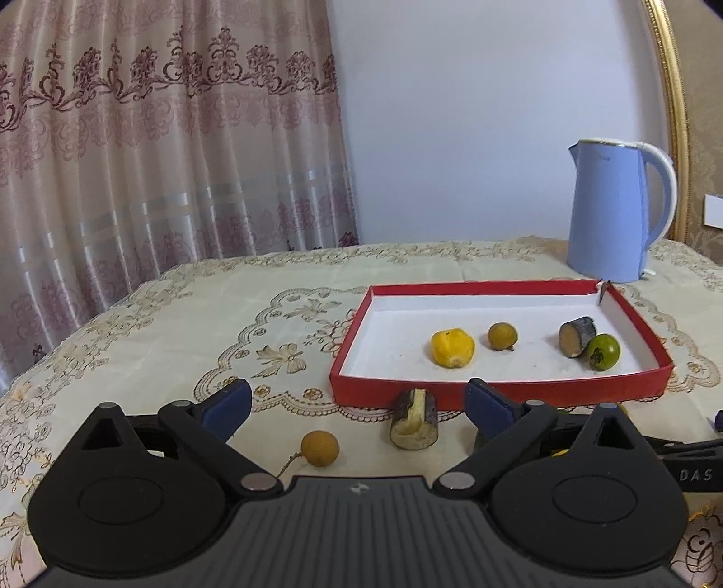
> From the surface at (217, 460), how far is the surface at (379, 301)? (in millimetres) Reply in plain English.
The direct distance between the surface at (217, 460) and the surface at (379, 301) works out to 371mm.
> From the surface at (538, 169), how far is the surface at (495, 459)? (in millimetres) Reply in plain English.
The direct distance between the surface at (538, 169) and the surface at (495, 459) works out to 1264mm.
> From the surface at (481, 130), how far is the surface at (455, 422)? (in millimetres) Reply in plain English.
The direct distance between the surface at (481, 130) and the surface at (455, 422) works out to 1154mm.
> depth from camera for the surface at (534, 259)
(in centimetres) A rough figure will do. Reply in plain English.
The surface at (534, 259) is at a depth of 56cm.
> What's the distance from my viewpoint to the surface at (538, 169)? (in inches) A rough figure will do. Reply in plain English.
The camera is separated from the surface at (538, 169) by 41in.
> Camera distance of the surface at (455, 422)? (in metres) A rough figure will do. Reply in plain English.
In camera coordinates, the surface at (455, 422) has a depth of 0.25m.
